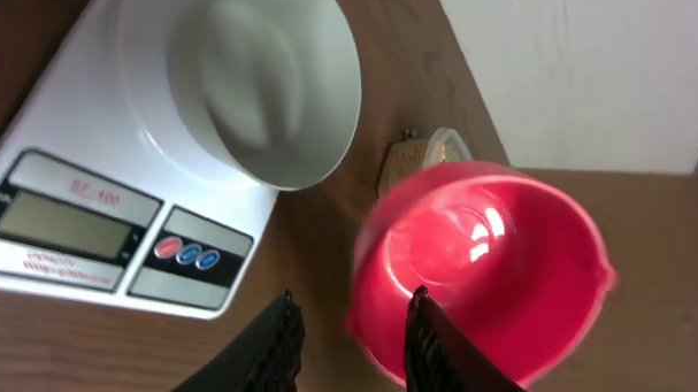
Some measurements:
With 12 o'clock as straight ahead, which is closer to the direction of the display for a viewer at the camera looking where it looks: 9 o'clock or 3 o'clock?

9 o'clock

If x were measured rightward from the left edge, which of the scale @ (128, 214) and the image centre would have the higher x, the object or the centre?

The centre

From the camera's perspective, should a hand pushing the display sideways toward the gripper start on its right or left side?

Left

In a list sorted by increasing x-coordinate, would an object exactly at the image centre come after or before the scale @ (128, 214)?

After

